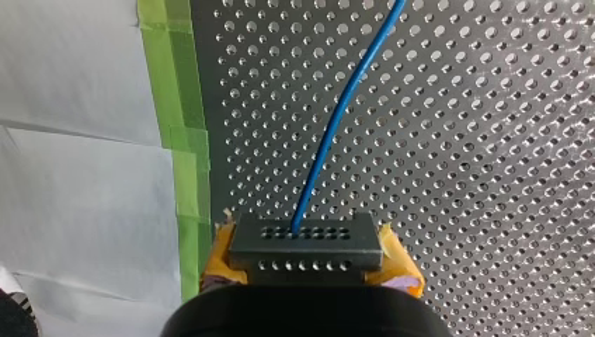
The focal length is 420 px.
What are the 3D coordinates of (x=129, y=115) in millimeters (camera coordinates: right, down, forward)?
(-174, -66, 434)

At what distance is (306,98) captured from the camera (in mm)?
393

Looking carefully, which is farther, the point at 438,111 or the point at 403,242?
the point at 403,242

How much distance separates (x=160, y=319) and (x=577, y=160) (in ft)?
1.705

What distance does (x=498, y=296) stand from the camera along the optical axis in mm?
461

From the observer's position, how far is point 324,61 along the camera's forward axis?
0.375m

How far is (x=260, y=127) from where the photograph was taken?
1.357ft

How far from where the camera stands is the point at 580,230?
410 mm

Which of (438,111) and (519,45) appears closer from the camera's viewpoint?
(519,45)

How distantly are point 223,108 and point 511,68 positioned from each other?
0.258 metres

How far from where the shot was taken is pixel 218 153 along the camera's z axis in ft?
1.428

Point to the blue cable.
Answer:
[334,122]

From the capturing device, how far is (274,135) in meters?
0.418

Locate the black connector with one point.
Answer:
(306,239)

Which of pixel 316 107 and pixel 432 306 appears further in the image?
pixel 432 306

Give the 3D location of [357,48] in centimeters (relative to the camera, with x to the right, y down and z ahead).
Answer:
(5.0, -11.4, 36.5)

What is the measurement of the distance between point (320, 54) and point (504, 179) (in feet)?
0.680

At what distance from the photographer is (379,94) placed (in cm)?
38.0

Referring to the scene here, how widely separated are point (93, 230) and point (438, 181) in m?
0.414
